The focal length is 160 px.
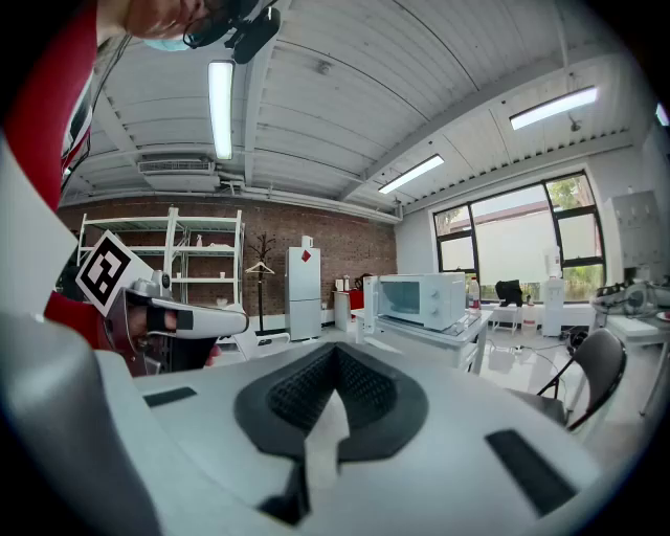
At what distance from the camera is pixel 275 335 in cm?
120.7

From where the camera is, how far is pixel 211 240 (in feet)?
7.36

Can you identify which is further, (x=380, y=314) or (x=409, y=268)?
(x=409, y=268)

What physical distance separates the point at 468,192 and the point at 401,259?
225.3 centimetres

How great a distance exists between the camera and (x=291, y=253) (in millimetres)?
2313

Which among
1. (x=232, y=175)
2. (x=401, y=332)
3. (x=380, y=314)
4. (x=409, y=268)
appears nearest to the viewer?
(x=401, y=332)

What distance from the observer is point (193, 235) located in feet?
6.87

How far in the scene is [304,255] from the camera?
2398 mm

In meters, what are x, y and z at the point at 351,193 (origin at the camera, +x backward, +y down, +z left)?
(-2.894, -1.415, -0.304)

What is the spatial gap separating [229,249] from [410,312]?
2.20m

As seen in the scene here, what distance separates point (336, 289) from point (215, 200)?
2873 mm

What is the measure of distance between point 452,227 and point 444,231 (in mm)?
221

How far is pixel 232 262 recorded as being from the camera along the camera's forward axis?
236.7 centimetres

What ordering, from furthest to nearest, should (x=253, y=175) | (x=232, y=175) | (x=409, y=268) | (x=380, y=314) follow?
(x=409, y=268) > (x=253, y=175) > (x=232, y=175) > (x=380, y=314)

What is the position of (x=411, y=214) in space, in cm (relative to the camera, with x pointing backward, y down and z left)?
(-371.0, -133.1, -195.9)

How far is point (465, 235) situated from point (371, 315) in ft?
11.52

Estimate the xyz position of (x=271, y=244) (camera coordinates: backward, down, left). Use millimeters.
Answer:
(-2737, -390, 1162)

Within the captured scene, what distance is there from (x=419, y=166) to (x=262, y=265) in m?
2.63

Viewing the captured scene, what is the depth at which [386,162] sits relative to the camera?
2.03m

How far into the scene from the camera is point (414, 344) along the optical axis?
0.93 m

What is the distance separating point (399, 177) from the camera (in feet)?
6.86

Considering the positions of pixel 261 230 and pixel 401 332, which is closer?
pixel 401 332

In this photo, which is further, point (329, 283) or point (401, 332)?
point (329, 283)
